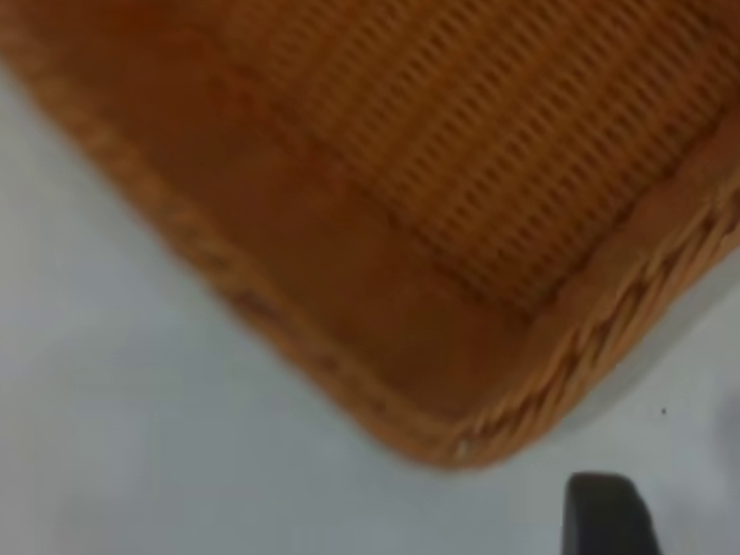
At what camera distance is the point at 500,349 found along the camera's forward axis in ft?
1.11

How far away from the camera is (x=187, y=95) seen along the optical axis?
1.251ft

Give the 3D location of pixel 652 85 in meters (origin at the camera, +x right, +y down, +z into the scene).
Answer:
(0.096, -0.065, 0.349)

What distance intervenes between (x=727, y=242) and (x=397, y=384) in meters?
0.10

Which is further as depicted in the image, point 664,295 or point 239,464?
point 239,464

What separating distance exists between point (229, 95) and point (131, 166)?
81mm

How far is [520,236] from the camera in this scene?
360 millimetres

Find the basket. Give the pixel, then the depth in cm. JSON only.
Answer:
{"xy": [283, 276], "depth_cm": 31.3}

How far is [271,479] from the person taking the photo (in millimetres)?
384

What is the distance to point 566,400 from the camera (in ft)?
0.87

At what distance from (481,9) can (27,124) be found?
0.649 feet

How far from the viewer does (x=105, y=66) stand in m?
0.37

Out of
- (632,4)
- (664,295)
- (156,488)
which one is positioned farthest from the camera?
(156,488)

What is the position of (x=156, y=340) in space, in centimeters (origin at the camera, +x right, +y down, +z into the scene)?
(-8.4, 2.5, 40.7)

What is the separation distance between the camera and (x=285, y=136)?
388mm

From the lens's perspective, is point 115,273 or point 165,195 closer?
point 165,195

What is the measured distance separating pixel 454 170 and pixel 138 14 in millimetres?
141

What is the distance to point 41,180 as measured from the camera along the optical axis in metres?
0.43
